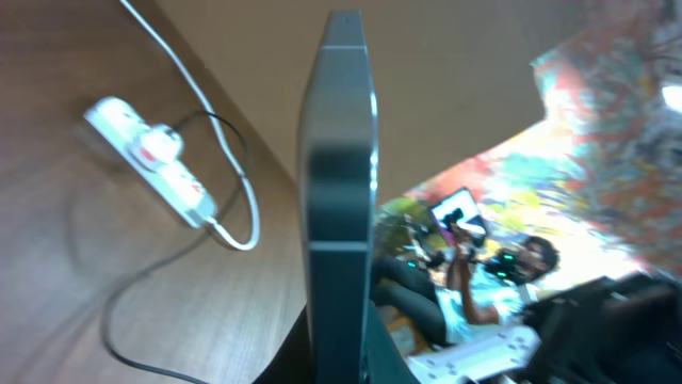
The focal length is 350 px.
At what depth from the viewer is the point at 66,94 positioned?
41.8cm

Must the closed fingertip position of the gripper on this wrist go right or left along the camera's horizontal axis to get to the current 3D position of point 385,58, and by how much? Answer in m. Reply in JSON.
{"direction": "right", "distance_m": 0.099}

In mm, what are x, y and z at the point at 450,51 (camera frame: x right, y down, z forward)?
(244, -318, 775)

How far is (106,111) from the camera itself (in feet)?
1.402

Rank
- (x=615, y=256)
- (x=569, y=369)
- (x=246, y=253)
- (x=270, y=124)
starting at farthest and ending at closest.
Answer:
(x=615, y=256), (x=270, y=124), (x=246, y=253), (x=569, y=369)

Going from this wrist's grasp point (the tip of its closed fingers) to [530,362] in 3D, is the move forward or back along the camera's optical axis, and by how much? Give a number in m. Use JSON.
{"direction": "forward", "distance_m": 0.148}

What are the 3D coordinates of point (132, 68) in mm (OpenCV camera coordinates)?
(-337, -200, 552)

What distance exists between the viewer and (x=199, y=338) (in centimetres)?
42.1

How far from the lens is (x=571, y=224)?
8.673ft

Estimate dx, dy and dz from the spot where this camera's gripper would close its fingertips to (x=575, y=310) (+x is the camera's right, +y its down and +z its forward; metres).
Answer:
(0.172, 0.052, 0.154)

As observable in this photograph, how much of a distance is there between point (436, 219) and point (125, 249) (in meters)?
2.245

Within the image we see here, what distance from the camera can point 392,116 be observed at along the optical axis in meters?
0.851

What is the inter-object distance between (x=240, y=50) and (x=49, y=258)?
23.35 inches

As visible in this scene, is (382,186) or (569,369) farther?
(382,186)

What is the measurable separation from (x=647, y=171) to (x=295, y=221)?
2826 millimetres

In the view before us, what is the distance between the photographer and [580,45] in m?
2.052

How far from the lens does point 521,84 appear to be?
822mm

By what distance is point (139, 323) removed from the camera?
36.2 centimetres

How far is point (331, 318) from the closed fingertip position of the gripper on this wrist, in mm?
43

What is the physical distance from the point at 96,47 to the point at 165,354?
0.444 m

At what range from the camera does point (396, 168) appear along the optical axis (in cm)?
91.9

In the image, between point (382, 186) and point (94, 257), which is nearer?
point (94, 257)

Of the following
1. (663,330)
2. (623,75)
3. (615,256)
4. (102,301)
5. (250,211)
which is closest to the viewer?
(663,330)

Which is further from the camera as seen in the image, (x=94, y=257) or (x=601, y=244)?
(x=601, y=244)

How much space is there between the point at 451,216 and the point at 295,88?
1.913m

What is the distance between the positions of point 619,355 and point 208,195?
50.5cm

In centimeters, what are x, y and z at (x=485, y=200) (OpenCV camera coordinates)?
(105.8, 5.1, 254.3)
